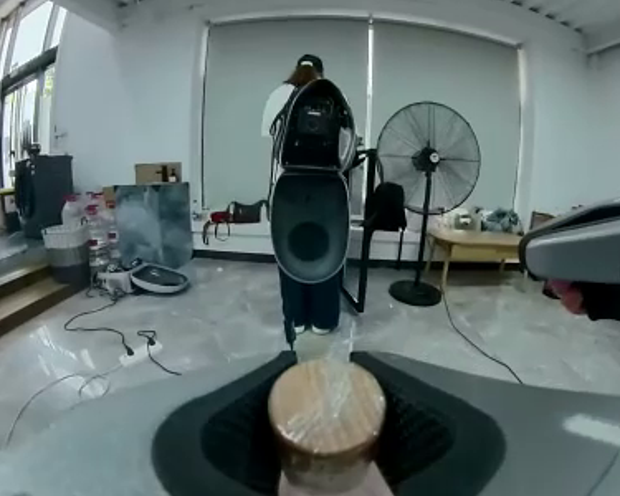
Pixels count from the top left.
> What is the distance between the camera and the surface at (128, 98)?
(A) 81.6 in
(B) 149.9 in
A
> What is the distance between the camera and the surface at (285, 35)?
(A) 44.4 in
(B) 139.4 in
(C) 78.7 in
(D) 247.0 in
C
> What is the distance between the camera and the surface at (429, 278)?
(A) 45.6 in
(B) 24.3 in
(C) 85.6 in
C
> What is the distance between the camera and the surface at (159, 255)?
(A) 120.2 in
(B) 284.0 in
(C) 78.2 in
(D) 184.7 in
C
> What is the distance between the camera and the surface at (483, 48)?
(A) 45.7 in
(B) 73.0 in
B
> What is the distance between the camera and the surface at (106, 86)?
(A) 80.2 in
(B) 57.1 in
A
